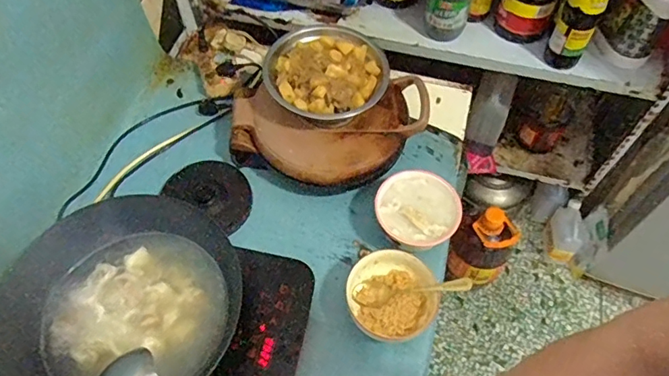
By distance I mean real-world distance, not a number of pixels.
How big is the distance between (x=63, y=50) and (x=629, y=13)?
0.981 metres

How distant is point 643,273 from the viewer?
1.287m

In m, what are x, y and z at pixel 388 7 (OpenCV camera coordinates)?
(0.117, -0.389, 1.113)

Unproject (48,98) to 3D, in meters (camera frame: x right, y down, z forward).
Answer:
(-0.446, -0.139, 0.805)

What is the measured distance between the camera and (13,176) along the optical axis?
770mm

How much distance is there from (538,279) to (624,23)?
2.475 feet

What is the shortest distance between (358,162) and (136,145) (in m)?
0.416

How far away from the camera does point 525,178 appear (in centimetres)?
138.2

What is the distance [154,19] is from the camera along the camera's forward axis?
3.348ft

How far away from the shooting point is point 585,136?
131.8cm

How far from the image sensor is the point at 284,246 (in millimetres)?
865

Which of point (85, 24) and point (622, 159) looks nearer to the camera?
point (85, 24)

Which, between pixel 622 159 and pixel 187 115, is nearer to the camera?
pixel 187 115

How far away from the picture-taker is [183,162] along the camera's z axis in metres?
0.941

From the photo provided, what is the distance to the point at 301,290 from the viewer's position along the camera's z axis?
31.96 inches

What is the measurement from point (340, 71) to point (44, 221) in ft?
1.782

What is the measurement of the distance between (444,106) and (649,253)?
655 millimetres

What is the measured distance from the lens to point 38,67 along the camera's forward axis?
30.48 inches

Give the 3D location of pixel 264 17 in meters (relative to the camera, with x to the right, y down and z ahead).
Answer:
(-0.151, -0.365, 1.107)

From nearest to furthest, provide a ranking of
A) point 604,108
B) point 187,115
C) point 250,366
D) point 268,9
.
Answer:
1. point 250,366
2. point 187,115
3. point 268,9
4. point 604,108

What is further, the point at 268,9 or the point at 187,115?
the point at 268,9

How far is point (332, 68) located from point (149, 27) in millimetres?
409

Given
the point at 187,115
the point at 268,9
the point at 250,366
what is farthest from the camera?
the point at 268,9
